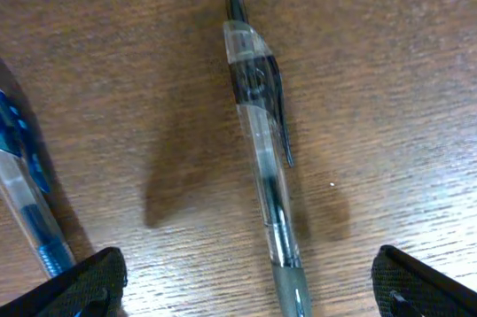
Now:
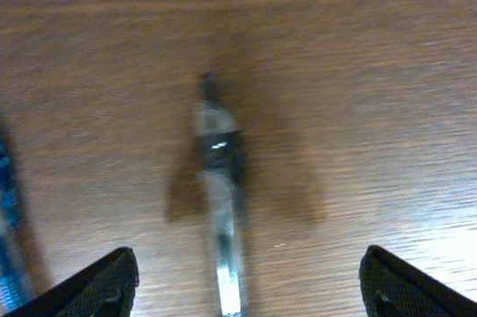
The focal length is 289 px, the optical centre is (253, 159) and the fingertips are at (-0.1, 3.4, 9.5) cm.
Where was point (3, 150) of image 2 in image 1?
[17, 112]
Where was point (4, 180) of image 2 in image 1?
[25, 144]
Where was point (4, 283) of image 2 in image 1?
[44, 253]
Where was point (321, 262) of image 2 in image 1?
[377, 199]
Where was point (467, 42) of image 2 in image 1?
out of view
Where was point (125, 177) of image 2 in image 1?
[155, 125]
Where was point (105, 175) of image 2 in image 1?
[134, 125]
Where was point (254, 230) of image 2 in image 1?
[301, 170]
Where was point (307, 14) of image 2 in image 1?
out of view
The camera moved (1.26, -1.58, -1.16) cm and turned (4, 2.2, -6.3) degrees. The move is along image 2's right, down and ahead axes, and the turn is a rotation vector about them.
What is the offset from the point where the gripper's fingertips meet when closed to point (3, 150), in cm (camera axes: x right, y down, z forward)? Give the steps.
Match in image 1: (17, 112)
Lens distortion: small
With the camera's turn undone = (17, 112) rotated by (-4, -2.2, 6.3) degrees = (7, 105)
Parallax in y = 105 - 150 = -45 px
Pixels from centre = 105 - 159 = -54 px
Depth = (focal length · move down - pixels from centre · move ahead) / parallax = (289 · (-1.58) - (-54) · (-1.16)) / (-45) = (-456.62 - 62.64) / (-45) = -519.26 / (-45) = 11.5 cm
Right of the camera ≈ -10.1 cm
Down from the camera ≈ -0.4 cm
From the fingertips = (right, down, depth) - fingertips = (-10.1, -0.4, 11.5) - (-0.1, 3.4, 9.5) = (-10.0, -3.8, 2.0) cm
Between the fingers? no
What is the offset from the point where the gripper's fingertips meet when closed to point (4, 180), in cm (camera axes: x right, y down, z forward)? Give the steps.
Match in image 1: (25, 144)
Lens distortion: small
With the camera's turn undone = (25, 144) rotated by (-4, -2.2, 6.3) degrees = (10, 138)
Parallax in y = 138 - 180 = -42 px
Pixels from centre = 138 - 159 = -21 px
Depth = (focal length · move down - pixels from centre · move ahead) / parallax = (289 · (-1.58) - (-21) · (-1.16)) / (-42) = (-456.62 - 24.36) / (-42) = -480.98 / (-42) = 11.5 cm
Right of the camera = (x - centre x) · depth / focal length = (4 - 253) · 11.5 / 289 = -9.9 cm
Down from the camera = (y - centre y) · depth / focal length = (180 - 159) · 11.5 / 289 = 0.8 cm
From the fingertips = (right, down, depth) - fingertips = (-9.9, 0.8, 11.5) - (-0.1, 3.4, 9.5) = (-9.8, -2.6, 2.0) cm
Between the fingers? no
